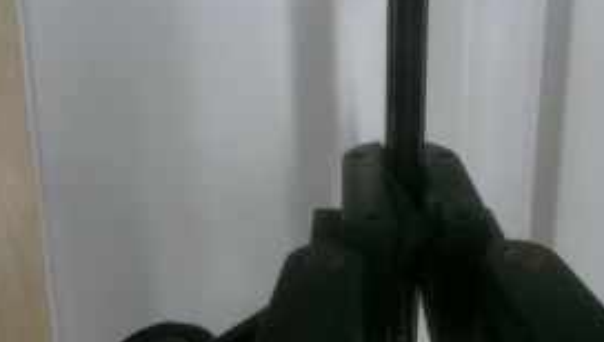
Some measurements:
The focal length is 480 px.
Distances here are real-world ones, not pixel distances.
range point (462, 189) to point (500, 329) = 2.9 centimeters
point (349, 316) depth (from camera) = 5.9 centimeters
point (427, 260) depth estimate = 8.0 centimeters
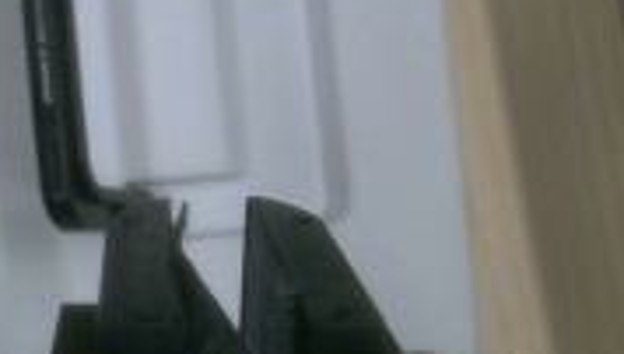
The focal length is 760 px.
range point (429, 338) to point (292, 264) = 13.0 centimeters
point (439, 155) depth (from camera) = 21.3 centimeters
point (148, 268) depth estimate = 8.4 centimeters
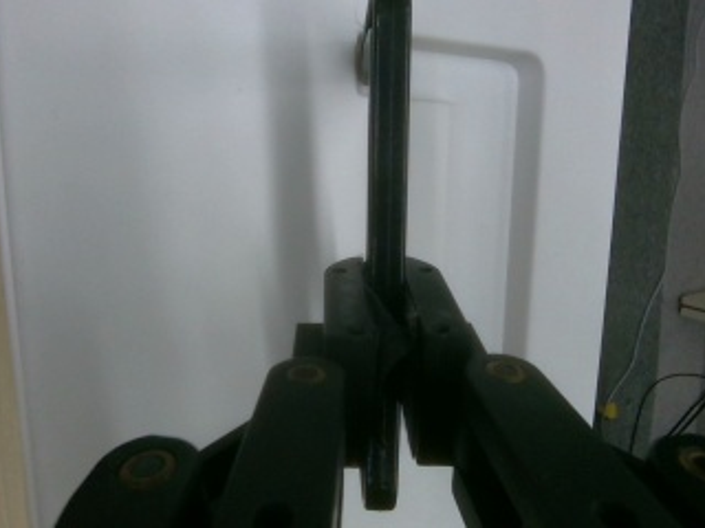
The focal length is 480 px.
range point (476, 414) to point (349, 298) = 3.4 centimeters
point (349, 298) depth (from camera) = 9.1 centimeters
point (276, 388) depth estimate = 6.7 centimeters
